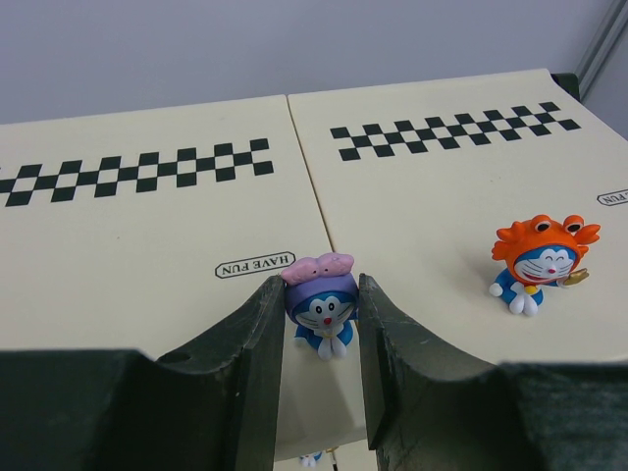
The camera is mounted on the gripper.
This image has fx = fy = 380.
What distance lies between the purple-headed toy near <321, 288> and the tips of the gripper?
1.7 centimetres

